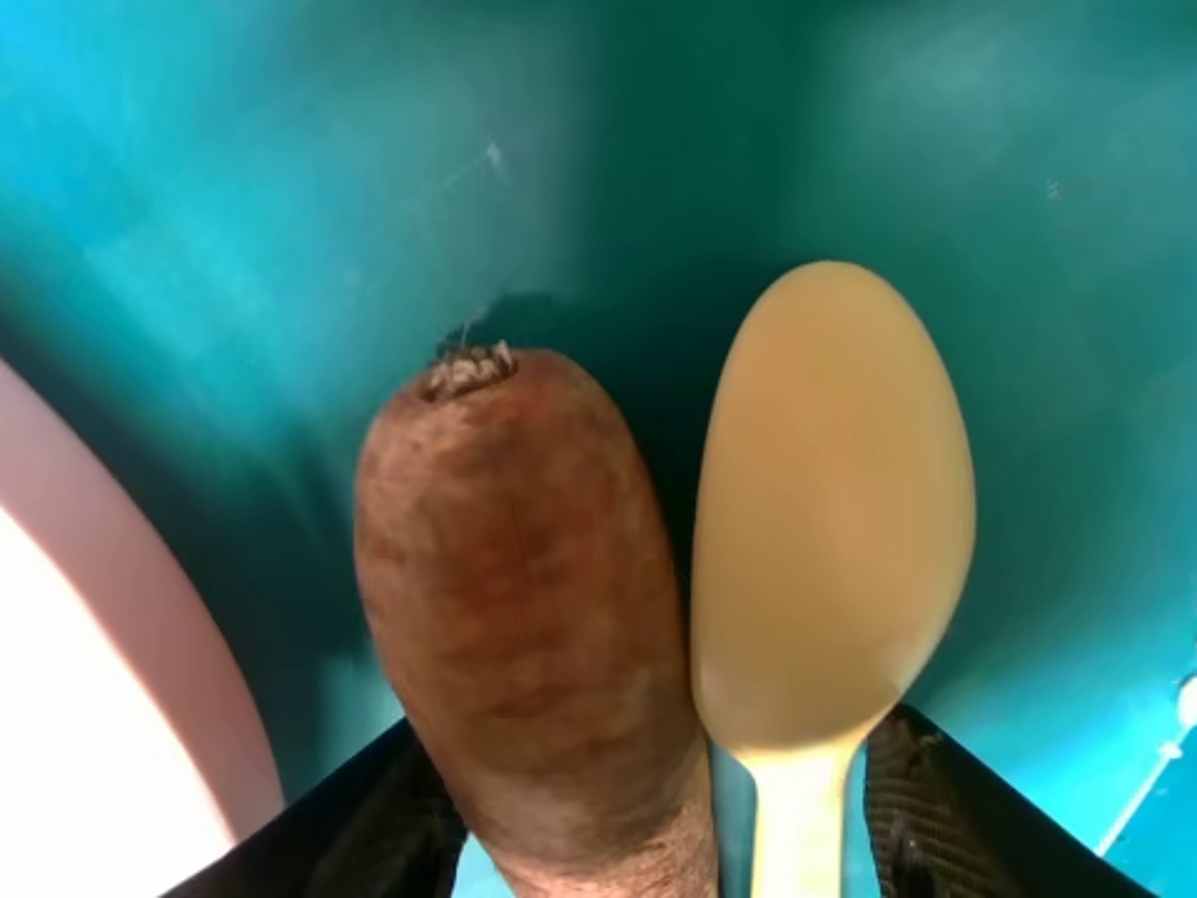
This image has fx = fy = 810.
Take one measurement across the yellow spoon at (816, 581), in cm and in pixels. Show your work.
Actual span ≈ 2.6 cm
Edges: (692, 566), (959, 599)
Span in pixels = √((959 − 692)² + (599 − 566)²) = 269 px
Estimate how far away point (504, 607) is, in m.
0.063
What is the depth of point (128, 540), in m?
0.076
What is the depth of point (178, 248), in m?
0.073
